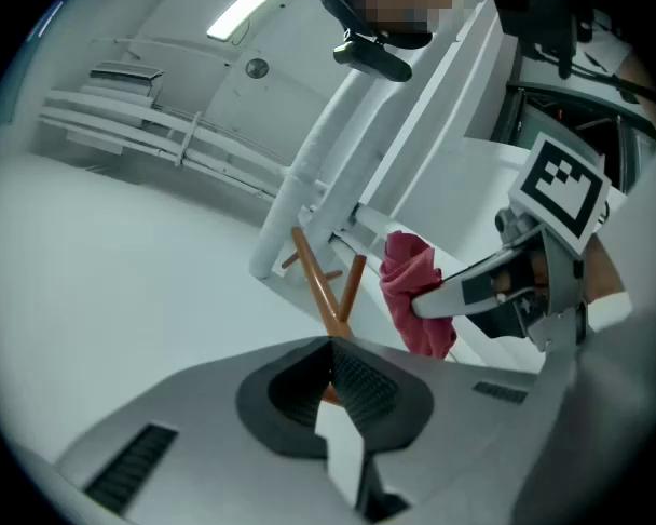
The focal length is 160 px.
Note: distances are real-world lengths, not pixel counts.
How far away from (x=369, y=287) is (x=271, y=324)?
376 millimetres

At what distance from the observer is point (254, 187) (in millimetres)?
1043

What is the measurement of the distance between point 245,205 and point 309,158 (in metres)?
1.036

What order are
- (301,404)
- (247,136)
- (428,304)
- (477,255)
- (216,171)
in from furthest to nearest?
(247,136), (216,171), (477,255), (428,304), (301,404)

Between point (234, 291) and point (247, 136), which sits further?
point (247, 136)

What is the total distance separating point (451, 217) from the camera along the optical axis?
0.619 m

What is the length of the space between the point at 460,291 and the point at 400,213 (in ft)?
2.761

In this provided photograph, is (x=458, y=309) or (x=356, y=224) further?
(x=356, y=224)

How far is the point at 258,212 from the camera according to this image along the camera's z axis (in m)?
1.344

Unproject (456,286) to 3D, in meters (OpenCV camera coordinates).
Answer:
(0.092, 0.018, 0.098)

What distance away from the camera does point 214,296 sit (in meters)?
0.500

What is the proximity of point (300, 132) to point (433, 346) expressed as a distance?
1.644m

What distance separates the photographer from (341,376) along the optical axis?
0.296 feet

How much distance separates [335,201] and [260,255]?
0.399 m

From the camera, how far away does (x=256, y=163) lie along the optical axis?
99.6 cm

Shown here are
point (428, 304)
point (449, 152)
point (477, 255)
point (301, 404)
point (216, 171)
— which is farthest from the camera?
point (216, 171)

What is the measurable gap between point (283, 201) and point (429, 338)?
631mm

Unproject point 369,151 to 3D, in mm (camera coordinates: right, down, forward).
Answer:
(172, -459, 585)

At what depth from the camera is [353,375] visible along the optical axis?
0.080 meters

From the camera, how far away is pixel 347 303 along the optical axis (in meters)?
0.208

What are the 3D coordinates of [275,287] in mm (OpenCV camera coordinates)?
(-244, 119, 738)

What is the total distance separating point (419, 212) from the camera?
29.46 inches

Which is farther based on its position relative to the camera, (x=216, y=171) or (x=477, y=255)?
(x=216, y=171)
